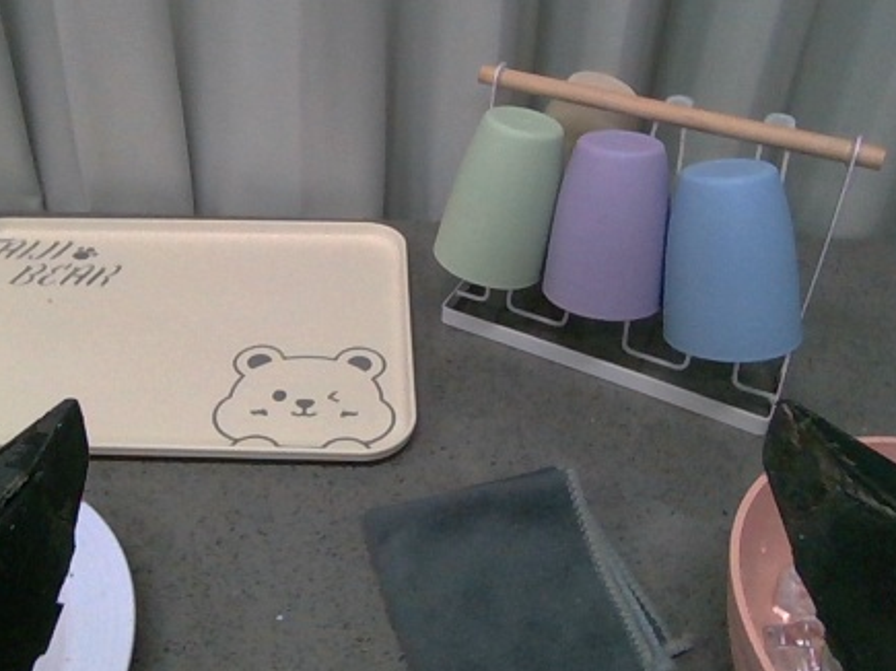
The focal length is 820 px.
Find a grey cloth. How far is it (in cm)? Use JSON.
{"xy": [522, 622], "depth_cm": 38.9}
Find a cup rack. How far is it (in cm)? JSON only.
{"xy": [627, 355], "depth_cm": 56.1}
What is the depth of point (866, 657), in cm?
8.1
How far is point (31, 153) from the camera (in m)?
0.742
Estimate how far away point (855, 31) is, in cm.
67.2
